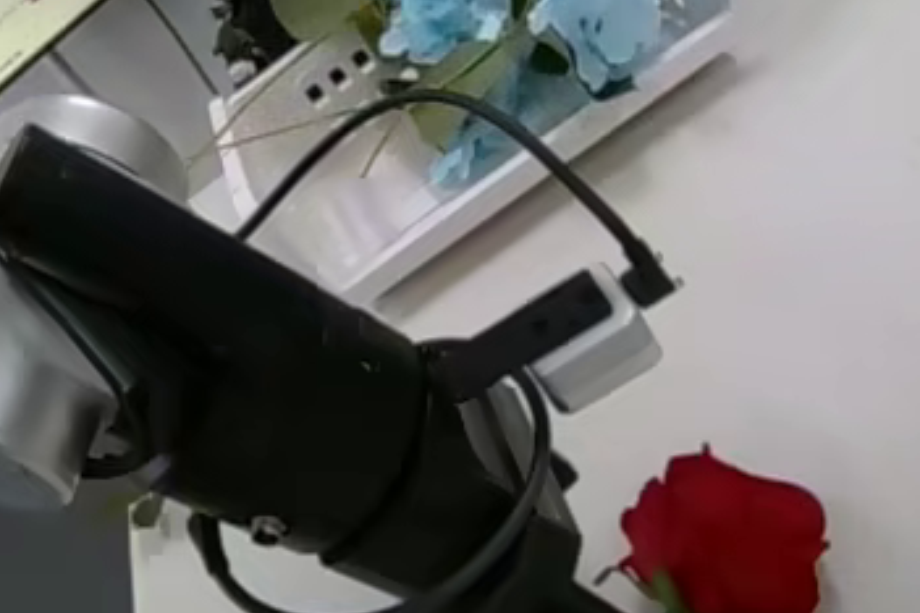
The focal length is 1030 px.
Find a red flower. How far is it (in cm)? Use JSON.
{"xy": [732, 551], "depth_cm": 38.1}
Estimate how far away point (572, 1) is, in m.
0.66
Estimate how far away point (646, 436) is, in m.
0.52
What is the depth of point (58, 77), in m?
2.38
